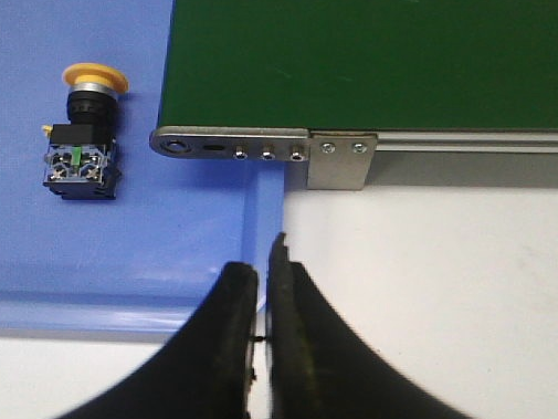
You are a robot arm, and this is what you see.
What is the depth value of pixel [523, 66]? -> 27.0 cm.
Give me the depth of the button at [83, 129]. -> 31.0 cm.
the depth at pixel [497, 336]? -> 30.3 cm.
